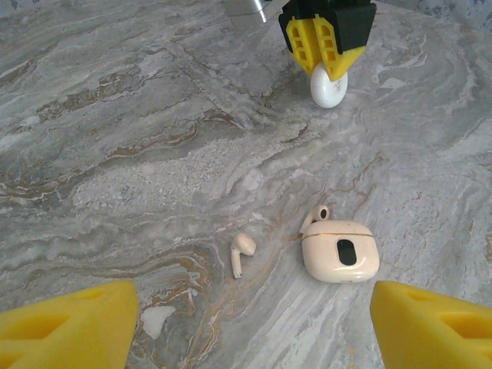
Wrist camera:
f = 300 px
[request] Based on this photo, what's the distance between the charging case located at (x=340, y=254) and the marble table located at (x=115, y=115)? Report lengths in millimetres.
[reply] 250 millimeters
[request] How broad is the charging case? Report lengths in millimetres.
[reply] 52 millimeters
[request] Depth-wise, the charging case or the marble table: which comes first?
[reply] the charging case
